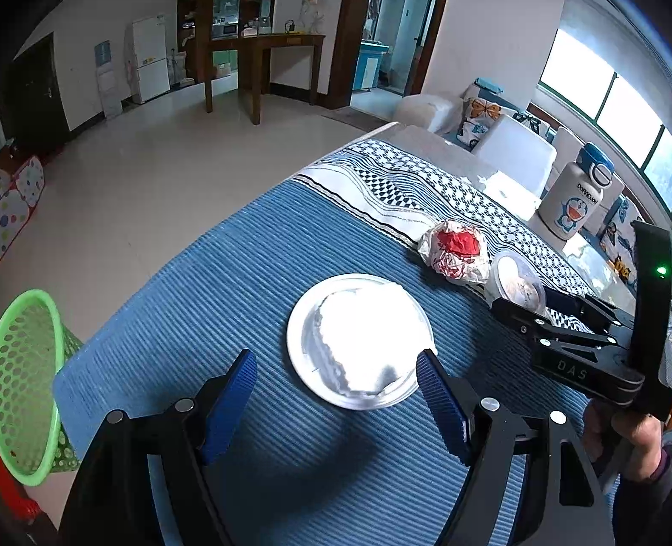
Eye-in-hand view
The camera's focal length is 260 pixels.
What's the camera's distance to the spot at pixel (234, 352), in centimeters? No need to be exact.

I'd say 16cm.

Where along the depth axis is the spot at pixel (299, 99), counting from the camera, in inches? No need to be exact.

It's 90in away.

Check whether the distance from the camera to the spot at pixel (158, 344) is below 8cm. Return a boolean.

False

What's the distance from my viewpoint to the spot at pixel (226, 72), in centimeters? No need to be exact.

288cm or so.

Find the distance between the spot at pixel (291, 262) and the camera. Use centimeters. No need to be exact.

21cm from the camera.

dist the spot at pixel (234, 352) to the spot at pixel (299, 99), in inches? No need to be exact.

Roughly 112in in a straight line.

